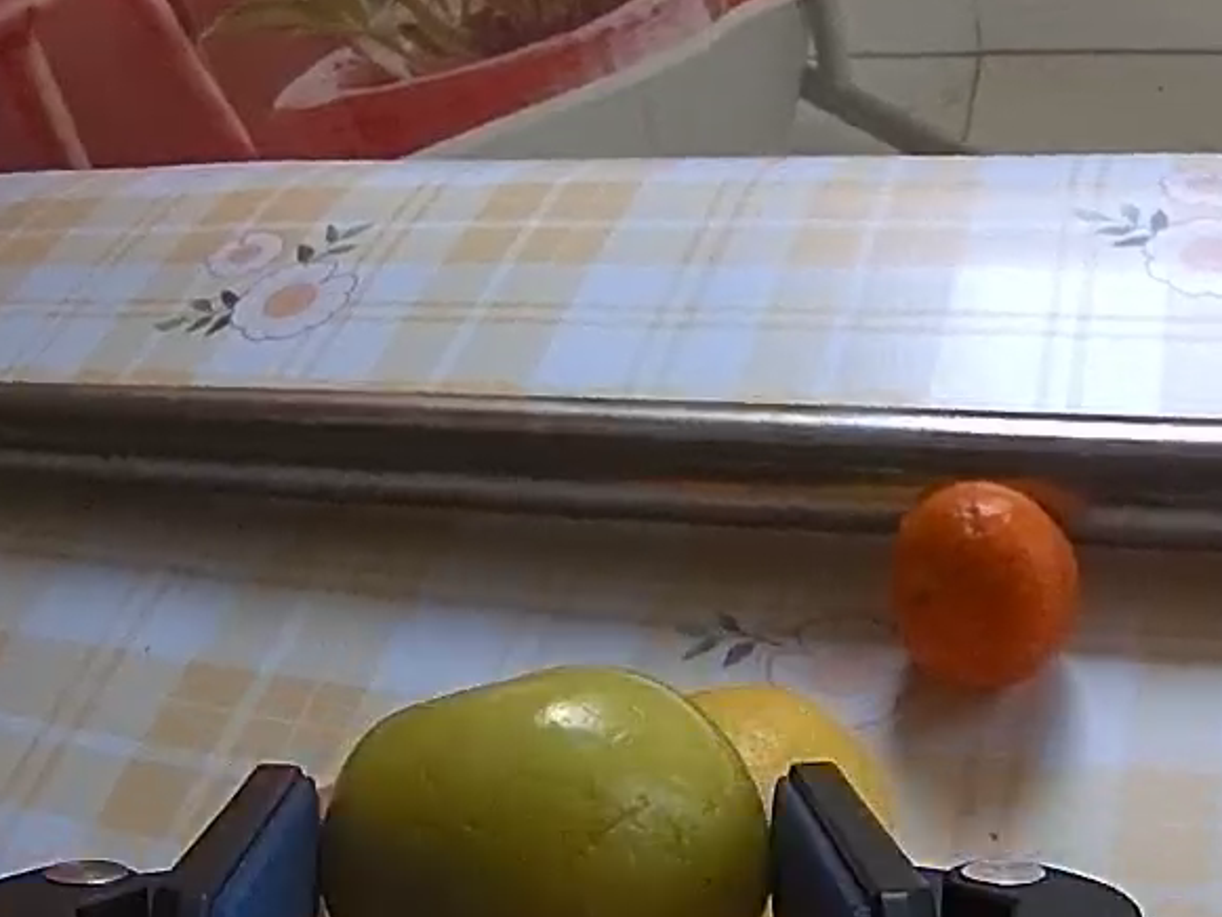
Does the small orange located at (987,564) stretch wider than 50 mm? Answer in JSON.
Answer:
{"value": false}
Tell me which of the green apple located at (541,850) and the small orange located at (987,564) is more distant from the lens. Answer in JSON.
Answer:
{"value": "small orange"}
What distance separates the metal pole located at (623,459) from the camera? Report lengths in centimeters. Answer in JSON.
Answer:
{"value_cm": 35.3}
